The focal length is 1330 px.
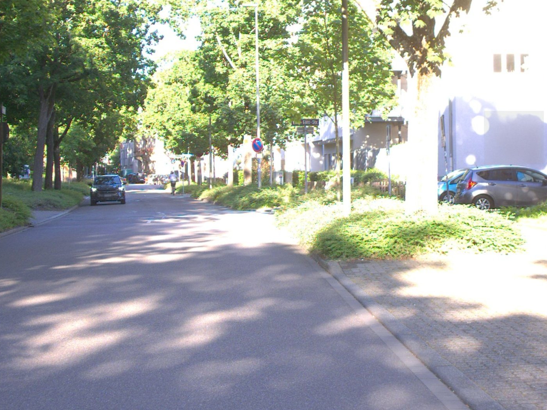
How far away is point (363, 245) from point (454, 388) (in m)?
11.1

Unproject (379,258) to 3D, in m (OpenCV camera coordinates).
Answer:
(1.58, 0.80, 19.96)

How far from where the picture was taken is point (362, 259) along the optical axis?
65.1 ft

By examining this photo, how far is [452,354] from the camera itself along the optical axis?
10.8 m

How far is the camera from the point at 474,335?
38.5 ft

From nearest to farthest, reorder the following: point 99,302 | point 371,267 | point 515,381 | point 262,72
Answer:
1. point 515,381
2. point 99,302
3. point 371,267
4. point 262,72

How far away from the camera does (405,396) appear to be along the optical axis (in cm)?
889

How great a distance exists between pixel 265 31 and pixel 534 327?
184 feet

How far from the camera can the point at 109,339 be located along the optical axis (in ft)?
38.3

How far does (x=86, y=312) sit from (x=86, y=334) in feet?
6.19

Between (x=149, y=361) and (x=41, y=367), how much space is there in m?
0.84

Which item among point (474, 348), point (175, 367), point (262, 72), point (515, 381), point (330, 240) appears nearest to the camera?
point (515, 381)

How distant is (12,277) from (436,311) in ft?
22.4

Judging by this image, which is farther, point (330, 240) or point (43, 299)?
point (330, 240)

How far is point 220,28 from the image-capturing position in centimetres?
6807

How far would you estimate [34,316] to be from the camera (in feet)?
43.4

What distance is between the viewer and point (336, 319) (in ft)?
43.6

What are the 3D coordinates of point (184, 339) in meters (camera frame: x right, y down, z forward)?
(-0.78, 1.16, 11.61)

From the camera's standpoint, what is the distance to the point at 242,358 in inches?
418

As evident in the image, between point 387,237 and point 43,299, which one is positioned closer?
point 43,299

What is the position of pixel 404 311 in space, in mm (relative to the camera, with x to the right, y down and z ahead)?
(1368, 1111, 13980)

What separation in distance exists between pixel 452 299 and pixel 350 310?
124cm

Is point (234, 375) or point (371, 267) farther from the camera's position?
point (371, 267)
